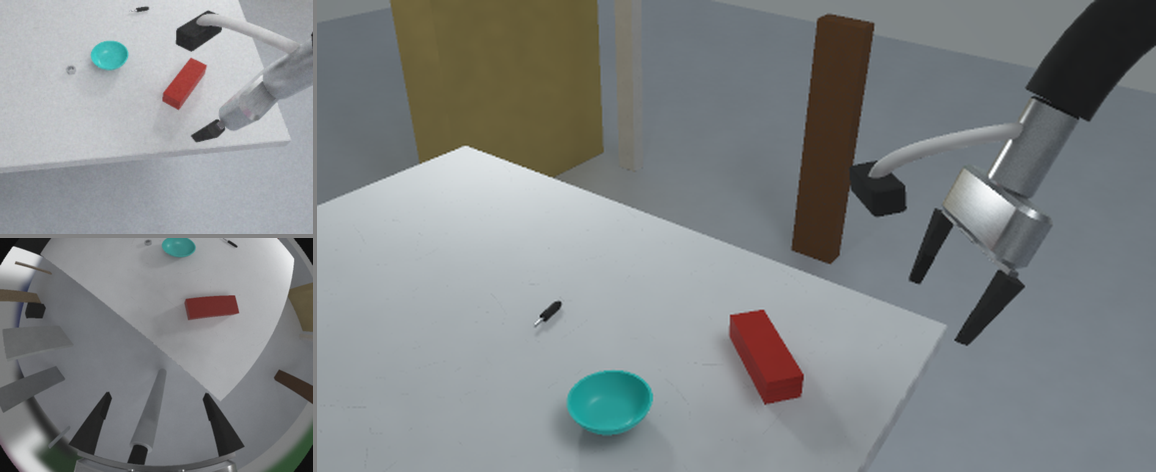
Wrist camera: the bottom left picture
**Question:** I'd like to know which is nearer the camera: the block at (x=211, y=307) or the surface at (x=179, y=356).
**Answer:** For the block at (x=211, y=307) versus the surface at (x=179, y=356), closer to the camera is the block at (x=211, y=307).

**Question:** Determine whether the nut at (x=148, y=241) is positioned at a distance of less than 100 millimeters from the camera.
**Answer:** No.

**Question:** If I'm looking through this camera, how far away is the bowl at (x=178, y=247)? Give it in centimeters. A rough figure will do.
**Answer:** In this image, the depth of the bowl at (x=178, y=247) is roughly 19 centimeters.

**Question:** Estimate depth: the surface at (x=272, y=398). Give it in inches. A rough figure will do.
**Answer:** In this image, the depth of the surface at (x=272, y=398) is roughly 40 inches.

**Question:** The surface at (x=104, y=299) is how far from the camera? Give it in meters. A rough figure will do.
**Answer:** In this image, the depth of the surface at (x=104, y=299) is roughly 0.25 meters.

